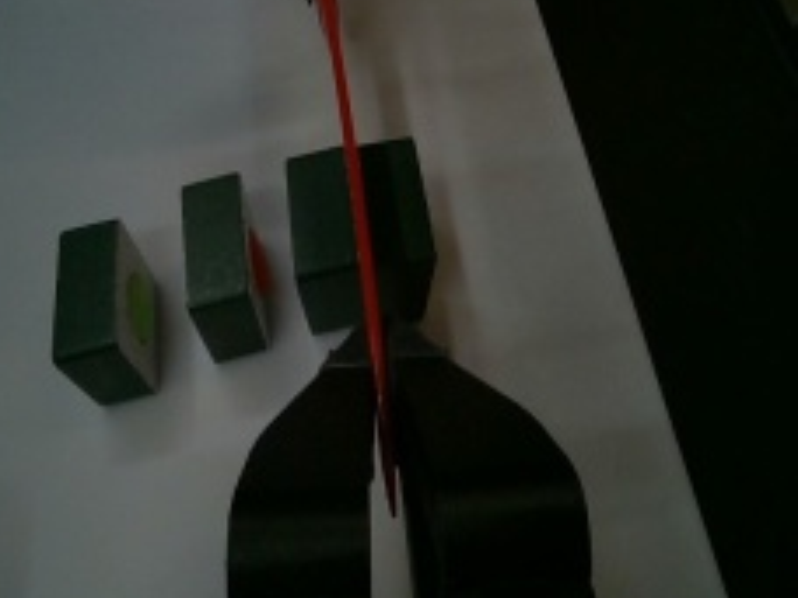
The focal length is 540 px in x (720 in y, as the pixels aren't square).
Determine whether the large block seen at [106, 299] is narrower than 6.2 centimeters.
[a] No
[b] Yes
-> [b] Yes
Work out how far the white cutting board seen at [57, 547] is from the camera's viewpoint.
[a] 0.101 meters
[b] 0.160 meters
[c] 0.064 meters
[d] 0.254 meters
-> [b] 0.160 meters
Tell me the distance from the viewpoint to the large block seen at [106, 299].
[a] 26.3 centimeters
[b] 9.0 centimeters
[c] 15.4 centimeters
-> [c] 15.4 centimeters
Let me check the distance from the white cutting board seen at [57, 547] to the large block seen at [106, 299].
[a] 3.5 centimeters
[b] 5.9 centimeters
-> [b] 5.9 centimeters
